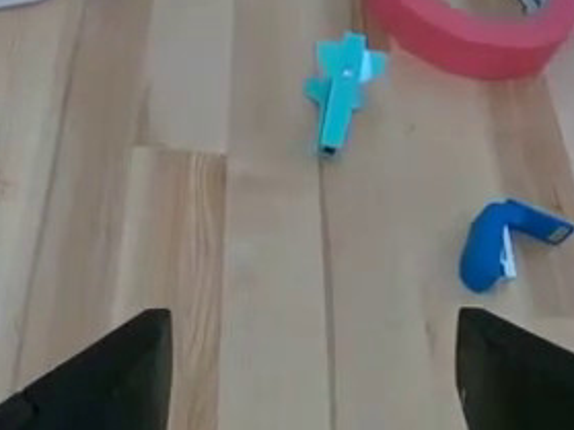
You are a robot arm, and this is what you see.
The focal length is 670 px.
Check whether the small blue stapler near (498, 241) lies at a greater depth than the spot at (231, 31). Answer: No
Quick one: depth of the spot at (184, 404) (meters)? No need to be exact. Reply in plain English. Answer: Along the camera's viewing axis, the spot at (184, 404) is 0.25 meters out.
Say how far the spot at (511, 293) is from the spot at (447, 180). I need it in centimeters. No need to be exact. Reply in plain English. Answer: The estimated distance from the spot at (447, 180) to the spot at (511, 293) is 6 centimeters.
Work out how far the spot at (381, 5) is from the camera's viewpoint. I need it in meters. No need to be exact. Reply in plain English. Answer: The distance between the lens and the spot at (381, 5) is 0.37 meters.
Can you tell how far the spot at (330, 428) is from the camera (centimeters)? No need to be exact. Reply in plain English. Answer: The depth of the spot at (330, 428) is 26 centimeters.
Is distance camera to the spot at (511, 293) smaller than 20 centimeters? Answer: No
